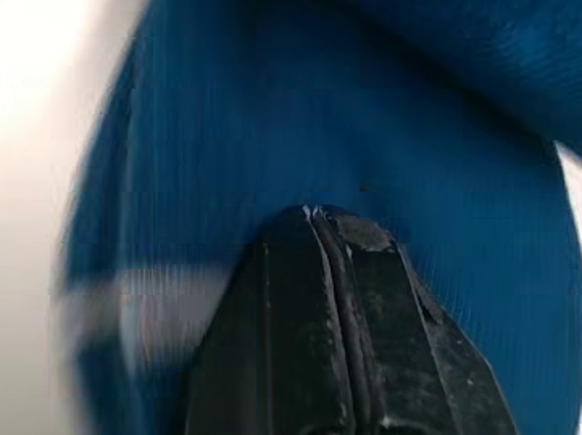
| the spot at pixel (366,371) depth value (metres) | 0.060 |
| the spot at pixel (368,416) distance to camera (metres) | 0.057 |
| the spot at pixel (95,52) depth estimate (metres) | 0.112 |
| distance camera to the spot at pixel (271,266) (metres) | 0.072 |
| distance the spot at pixel (120,295) to the spot at pixel (300,65) (metres) | 0.044 |
| lens-to-spot at pixel (120,295) distance (metres) | 0.080 |
| sensor-to-spot at pixel (300,65) distance (metres) | 0.097 |
| the spot at pixel (508,144) range from camera (metres) | 0.103 |
